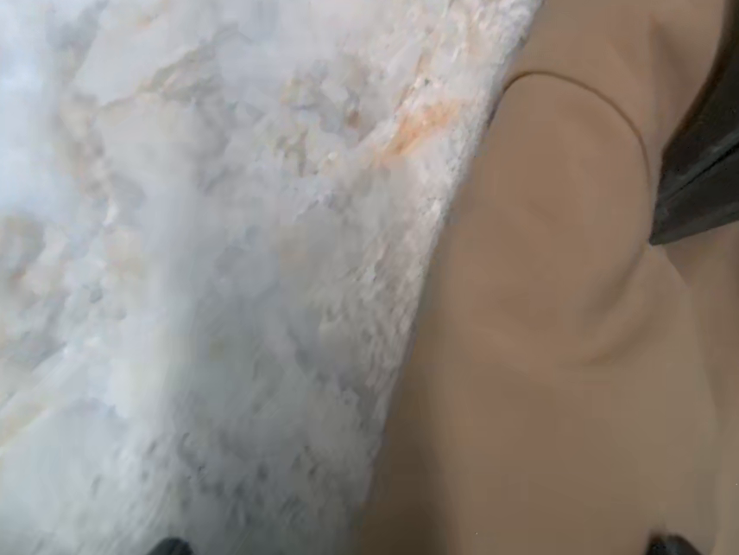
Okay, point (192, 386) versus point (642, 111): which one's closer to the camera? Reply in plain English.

Point (192, 386) and point (642, 111) differ in depth, and the closer of them is point (192, 386).

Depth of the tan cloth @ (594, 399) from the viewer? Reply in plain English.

The tan cloth @ (594, 399) sits 11.3 cm from the camera.

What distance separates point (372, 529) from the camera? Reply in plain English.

The camera's distance to point (372, 529) comes out to 11.0 cm.

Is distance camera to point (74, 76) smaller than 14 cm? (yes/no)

yes

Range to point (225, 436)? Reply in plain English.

The photo places point (225, 436) at a depth of 10.9 cm.

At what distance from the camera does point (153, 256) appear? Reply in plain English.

Point (153, 256) has a depth from the camera of 10.4 cm.

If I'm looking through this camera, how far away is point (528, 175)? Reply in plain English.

The distance between the lens and point (528, 175) is 12.4 cm.

